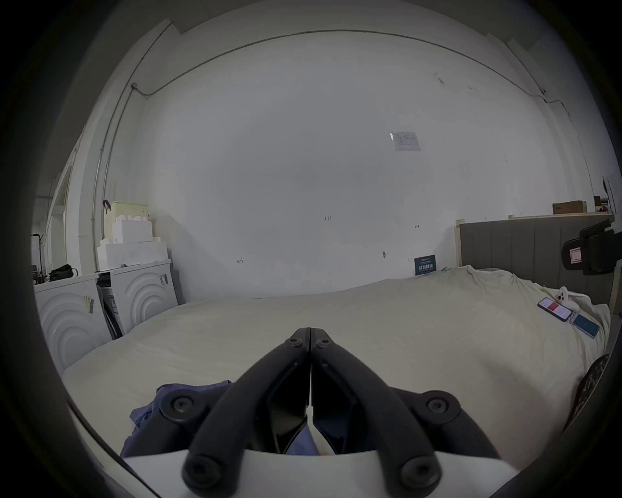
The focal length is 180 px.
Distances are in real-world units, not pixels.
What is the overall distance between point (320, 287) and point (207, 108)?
186.3 cm

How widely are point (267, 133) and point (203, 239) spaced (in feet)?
3.078

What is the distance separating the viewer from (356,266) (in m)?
1.174

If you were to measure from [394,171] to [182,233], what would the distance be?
5.517 feet

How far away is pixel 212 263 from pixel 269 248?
475 mm

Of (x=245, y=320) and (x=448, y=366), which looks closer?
(x=448, y=366)

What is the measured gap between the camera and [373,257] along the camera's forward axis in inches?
45.83

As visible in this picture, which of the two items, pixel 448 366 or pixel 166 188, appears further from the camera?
pixel 166 188

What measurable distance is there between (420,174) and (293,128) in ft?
3.207

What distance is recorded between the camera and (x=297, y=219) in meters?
1.188

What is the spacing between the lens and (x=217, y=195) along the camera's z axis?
1.220m

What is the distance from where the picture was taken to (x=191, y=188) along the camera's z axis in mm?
1234

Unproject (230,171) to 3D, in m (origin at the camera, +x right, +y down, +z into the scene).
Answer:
(-0.599, -0.584, 1.202)

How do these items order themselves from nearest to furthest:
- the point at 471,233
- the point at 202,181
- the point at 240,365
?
the point at 240,365, the point at 471,233, the point at 202,181

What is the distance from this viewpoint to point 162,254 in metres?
1.134

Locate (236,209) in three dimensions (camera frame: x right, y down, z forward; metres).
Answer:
(-0.528, -0.283, 1.215)

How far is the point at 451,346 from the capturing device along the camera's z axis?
1.183 ft

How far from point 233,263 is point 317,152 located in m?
0.981

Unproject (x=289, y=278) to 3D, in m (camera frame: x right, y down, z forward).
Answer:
(-0.150, 0.194, 1.210)

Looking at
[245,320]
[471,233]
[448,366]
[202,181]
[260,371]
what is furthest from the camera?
[202,181]

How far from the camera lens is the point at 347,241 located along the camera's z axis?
117.1 cm

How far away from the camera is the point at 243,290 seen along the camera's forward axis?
48.85 inches

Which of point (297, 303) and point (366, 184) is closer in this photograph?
point (297, 303)
